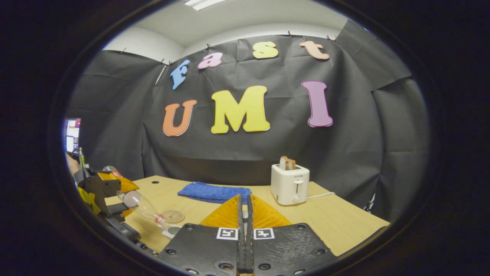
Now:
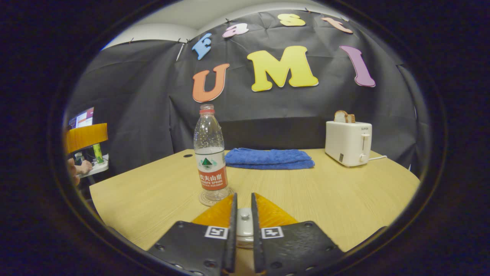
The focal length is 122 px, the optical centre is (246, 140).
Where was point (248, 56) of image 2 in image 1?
[212, 96]
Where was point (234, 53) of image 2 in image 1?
[203, 89]
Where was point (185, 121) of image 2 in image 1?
[155, 150]
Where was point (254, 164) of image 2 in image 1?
[204, 198]
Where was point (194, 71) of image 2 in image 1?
[167, 101]
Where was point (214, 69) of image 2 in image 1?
[183, 103]
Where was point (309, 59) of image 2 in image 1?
[266, 102]
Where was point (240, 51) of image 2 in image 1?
[208, 88]
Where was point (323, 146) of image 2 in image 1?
[270, 184]
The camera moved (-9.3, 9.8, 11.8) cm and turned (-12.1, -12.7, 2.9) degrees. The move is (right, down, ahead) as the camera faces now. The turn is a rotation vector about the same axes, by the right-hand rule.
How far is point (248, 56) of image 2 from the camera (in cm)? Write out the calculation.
Match in image 1: (212, 96)
Lens distortion: too large to triangulate
Estimated depth: about 59.5 cm
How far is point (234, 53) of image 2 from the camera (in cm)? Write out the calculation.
Match in image 1: (203, 89)
Lens distortion: too large to triangulate
Estimated depth: about 63.8 cm
